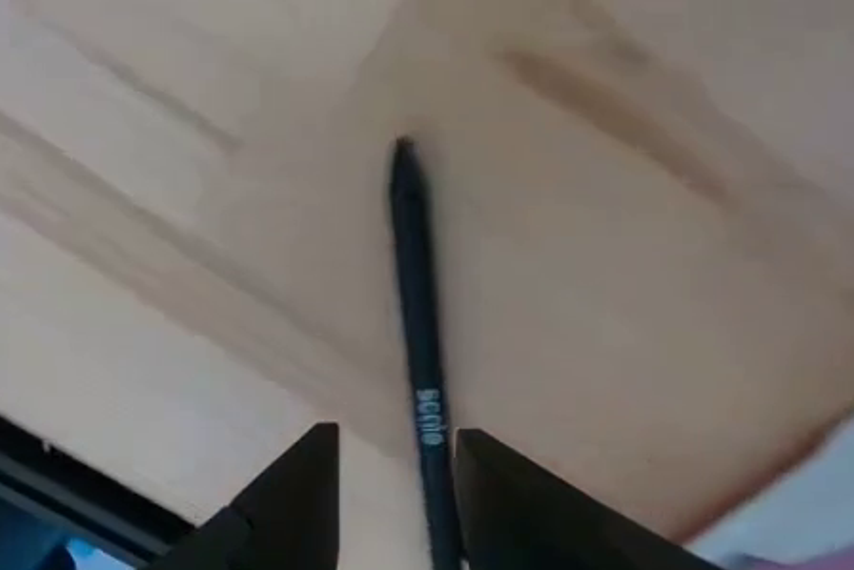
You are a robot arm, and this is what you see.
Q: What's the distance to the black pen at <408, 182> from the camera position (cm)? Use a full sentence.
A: Measured from the camera, the black pen at <408, 182> is 14.7 centimeters away.
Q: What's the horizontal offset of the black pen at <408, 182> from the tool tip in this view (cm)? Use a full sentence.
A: Measured left/right from the fingertips, the black pen at <408, 182> sits 0.4 centimeters right.
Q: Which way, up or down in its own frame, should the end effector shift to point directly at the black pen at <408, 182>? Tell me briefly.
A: It's up in the gripper's frame.
